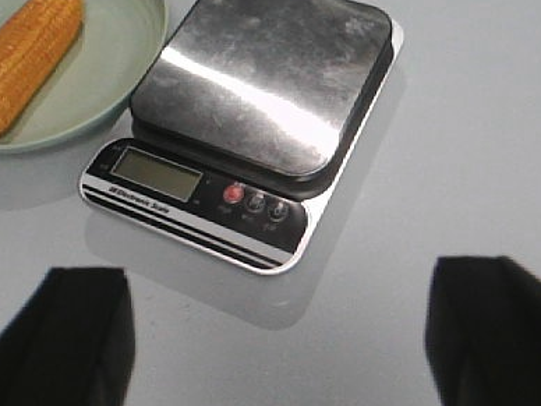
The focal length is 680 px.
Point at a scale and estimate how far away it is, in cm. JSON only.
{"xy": [226, 154], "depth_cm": 40.4}
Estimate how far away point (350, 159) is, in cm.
43.5
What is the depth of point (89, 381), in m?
0.083
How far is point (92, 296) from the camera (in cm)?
9.9
